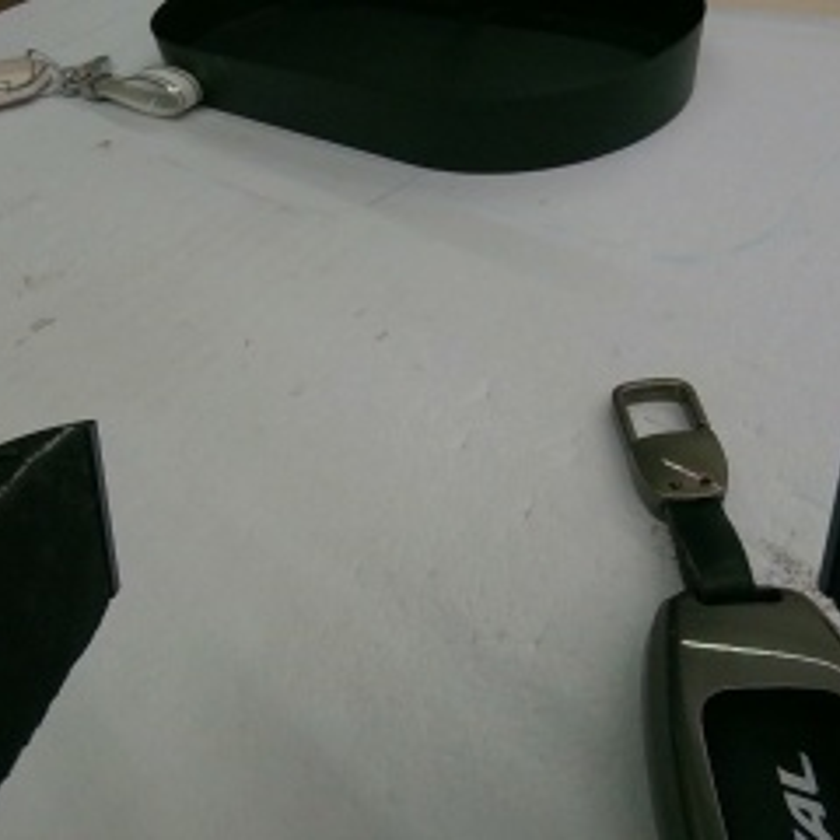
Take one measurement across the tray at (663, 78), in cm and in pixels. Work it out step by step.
Physical size ≈ 22.5 cm
Opposite edges: (201, 85), (691, 85)
Apparent size = 691 − 201 = 490 px
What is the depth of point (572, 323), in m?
0.228
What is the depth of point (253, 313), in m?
0.256
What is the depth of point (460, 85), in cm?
35.3
